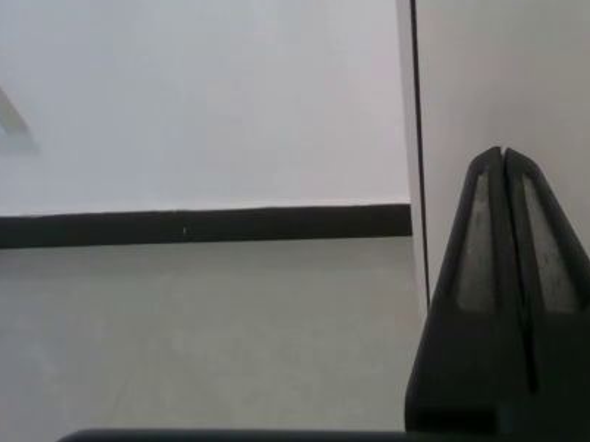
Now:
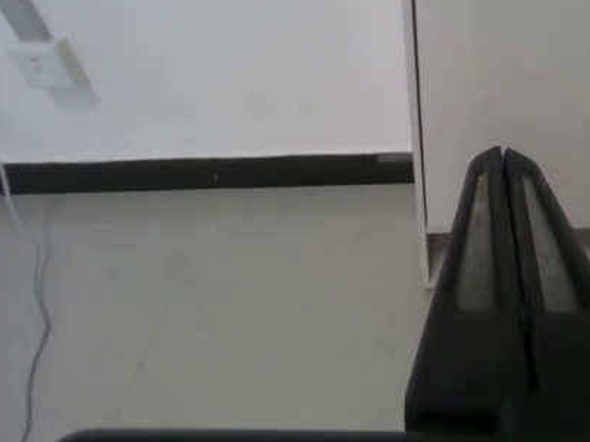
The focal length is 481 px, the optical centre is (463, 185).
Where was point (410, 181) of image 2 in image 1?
[408, 233]
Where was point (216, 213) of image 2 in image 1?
[183, 275]
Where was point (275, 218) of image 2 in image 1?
[251, 281]
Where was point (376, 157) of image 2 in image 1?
[370, 209]
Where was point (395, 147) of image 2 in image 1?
[392, 198]
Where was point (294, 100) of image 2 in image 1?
[273, 148]
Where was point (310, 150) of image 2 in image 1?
[293, 201]
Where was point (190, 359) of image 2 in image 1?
out of view
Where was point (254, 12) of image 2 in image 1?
[222, 49]
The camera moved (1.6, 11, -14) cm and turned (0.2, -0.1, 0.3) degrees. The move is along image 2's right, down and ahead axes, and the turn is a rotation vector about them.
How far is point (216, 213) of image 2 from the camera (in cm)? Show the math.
Same point in image 1: (183, 275)
Lens distortion: small
With the camera's turn undone = (183, 275) rotated by (-0.2, 0.1, -0.3) degrees = (184, 278)
Parallax in y = 278 - 213 = 65 px
Pixels from centre = 278 - 185 = 93 px
Depth = (focal length × move down - pixels from centre × move ahead) / parallax = (481 × 11 - 93 × (-14)) / 65 = (5291 - (-1302)) / 65 = 6593 / 65 = 101.4 cm
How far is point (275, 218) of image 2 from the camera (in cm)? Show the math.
Same point in image 1: (251, 281)
Lens distortion: small
With the camera's turn undone = (251, 281) rotated by (-0.2, 0.1, -0.3) degrees = (252, 284)
Parallax in y = 284 - 218 = 66 px
Pixels from centre = 284 - 185 = 99 px
Depth = (focal length × move down - pixels from centre × move ahead) / parallax = (481 × 11 - 99 × (-14)) / 66 = (5291 - (-1386)) / 66 = 6677 / 66 = 101.2 cm
